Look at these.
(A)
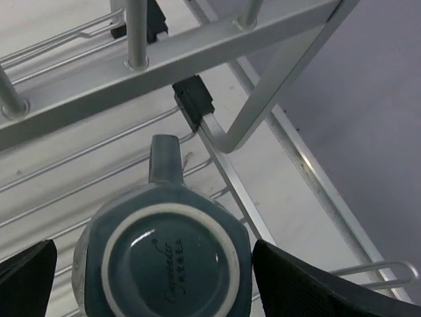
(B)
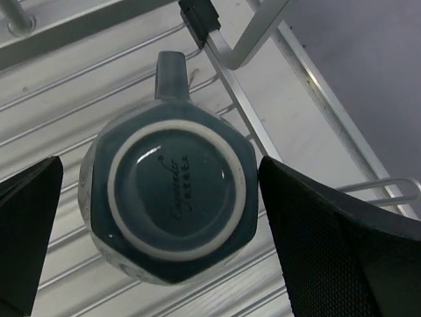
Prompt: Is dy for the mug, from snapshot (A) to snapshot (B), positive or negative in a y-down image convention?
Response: negative

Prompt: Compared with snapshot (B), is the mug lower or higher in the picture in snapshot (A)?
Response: lower

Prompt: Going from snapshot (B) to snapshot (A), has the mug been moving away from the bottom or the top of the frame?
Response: the top

